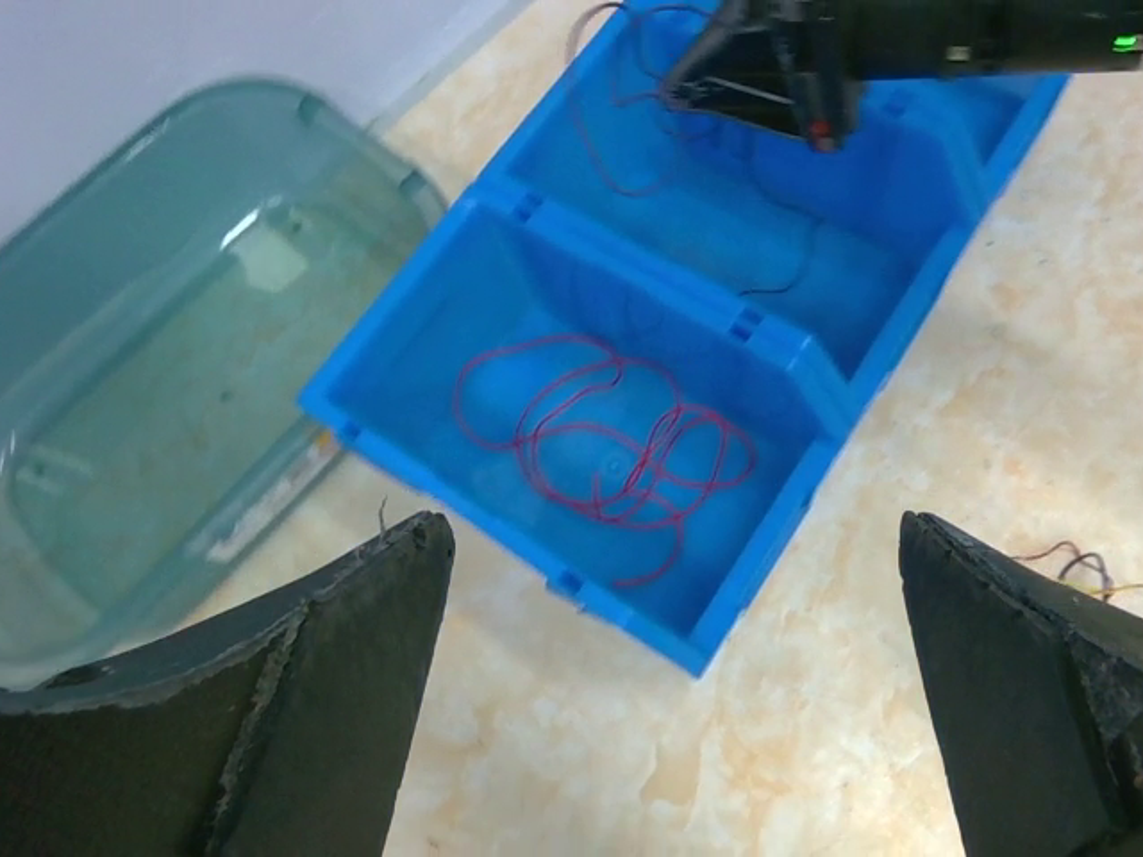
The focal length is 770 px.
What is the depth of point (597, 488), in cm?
46.8
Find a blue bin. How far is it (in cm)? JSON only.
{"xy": [656, 231], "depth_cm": 52.1}
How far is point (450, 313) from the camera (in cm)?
43.9
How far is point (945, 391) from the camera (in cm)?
47.0
